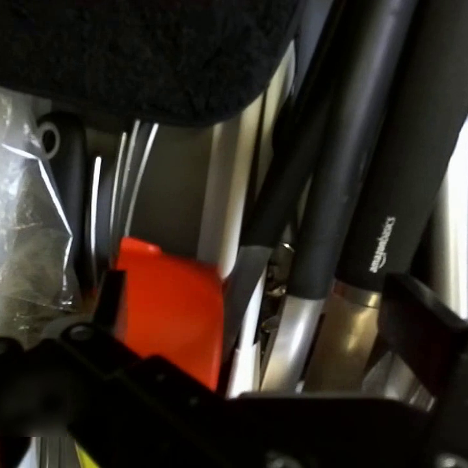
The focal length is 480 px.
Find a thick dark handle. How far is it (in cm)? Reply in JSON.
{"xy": [455, 28], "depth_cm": 16.1}
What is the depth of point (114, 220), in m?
0.221
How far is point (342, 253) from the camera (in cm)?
20.1
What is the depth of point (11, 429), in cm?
10.4
